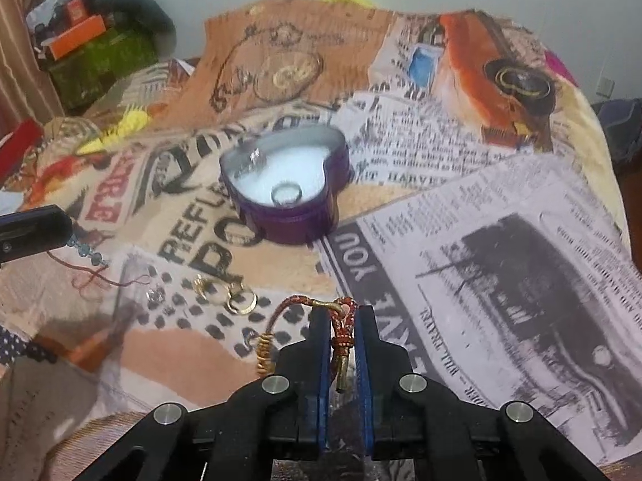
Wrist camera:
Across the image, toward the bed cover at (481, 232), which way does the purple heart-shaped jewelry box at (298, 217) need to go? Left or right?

right

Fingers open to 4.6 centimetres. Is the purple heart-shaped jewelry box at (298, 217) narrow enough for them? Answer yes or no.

no

